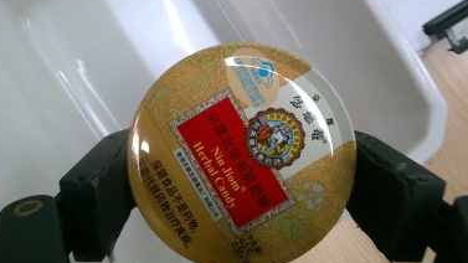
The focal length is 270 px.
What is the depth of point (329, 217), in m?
0.079
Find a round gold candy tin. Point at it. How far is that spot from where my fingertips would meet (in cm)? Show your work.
Where the fingertips would meet: at (235, 145), depth: about 11.2 cm
Round gold candy tin: at (241, 161), depth: about 7.8 cm
Forward = object depth - fingertip depth = 7.8 - 11.2 = -3.4 cm
Right of the fingertips: about -0.1 cm
Down from the fingertips: about 0.3 cm
Straight-line distance = sqrt(forward^2 + right^2 + down^2) = sqrt((-3.4)^2 + (-0.1)^2 + 0.3^2) = 3.4 cm
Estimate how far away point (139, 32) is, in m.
0.228
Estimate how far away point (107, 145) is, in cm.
8.4
